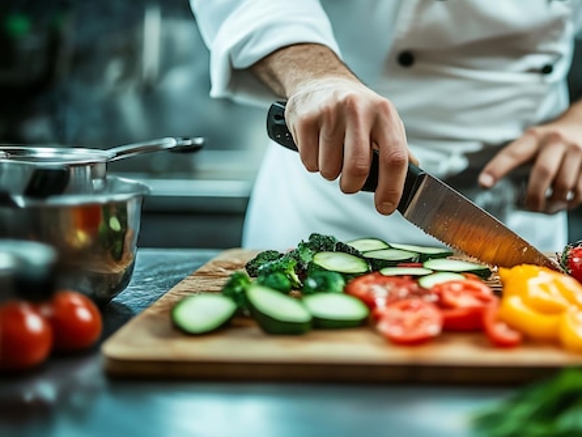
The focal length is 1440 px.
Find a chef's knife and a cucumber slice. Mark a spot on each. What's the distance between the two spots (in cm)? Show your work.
Chef's knife: at (440, 209), depth ≈ 144.4 cm
Cucumber slice: at (458, 267), depth ≈ 141.5 cm
Gap in the image plane ≈ 5.9 cm
Depth gap = 144.4 - 141.5 = 2.9 cm
Straight-line distance = √(gap in the image plane² + depth gap²) = √(5.9² + 2.9²) = 6.6 cm
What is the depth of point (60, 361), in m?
1.156
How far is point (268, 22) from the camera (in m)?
1.530
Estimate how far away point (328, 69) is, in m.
1.475
